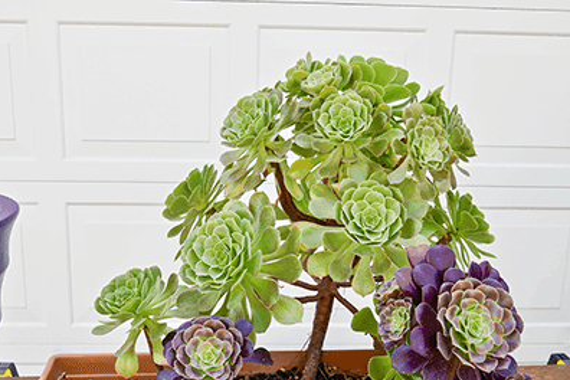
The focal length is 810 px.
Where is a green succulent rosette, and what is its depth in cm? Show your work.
Location: (242, 265)
Endpoints: (232, 317), (254, 195)
Apparent size = √((254 − 232)² + (317 − 195)²) = 124 px
True size ≈ 13.7 cm
Distance = focal length × true size / apparent size = 810 × 13.7 / 124 = 89.5 cm
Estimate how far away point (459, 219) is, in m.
1.010
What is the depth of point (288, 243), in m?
0.902
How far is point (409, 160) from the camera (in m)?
0.911
